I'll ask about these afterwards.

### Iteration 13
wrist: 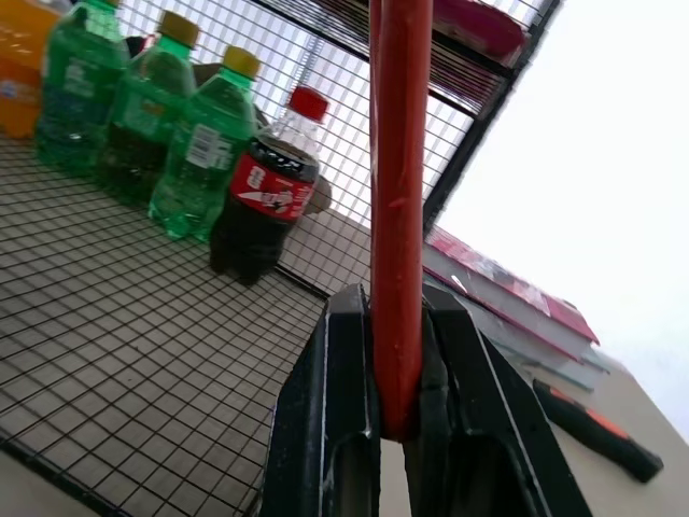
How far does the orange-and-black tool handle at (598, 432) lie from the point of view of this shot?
38.9 cm
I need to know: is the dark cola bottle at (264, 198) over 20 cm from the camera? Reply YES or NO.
YES
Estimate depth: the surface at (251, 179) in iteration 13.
30.1 cm

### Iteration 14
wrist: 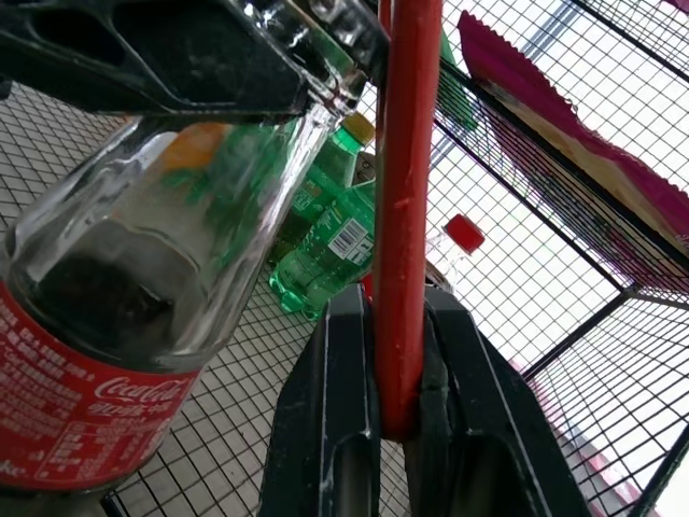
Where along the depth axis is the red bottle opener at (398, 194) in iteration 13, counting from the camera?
5.9 cm
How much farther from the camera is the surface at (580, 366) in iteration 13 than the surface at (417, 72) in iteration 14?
43.1 cm
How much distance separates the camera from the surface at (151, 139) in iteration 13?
33.5 cm
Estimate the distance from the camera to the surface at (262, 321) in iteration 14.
30.2 cm
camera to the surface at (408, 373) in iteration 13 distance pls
6.3 cm
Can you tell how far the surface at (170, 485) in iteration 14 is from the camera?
16.4 cm
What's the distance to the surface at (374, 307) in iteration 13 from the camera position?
6.3 cm
